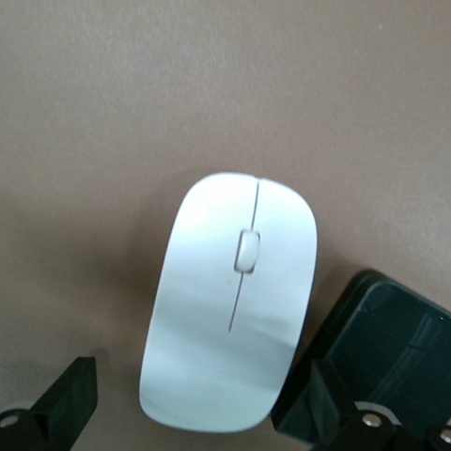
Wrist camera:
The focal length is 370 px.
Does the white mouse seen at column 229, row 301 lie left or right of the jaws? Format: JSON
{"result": "right"}
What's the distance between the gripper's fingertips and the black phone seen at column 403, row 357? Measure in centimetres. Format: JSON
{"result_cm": 8.7}
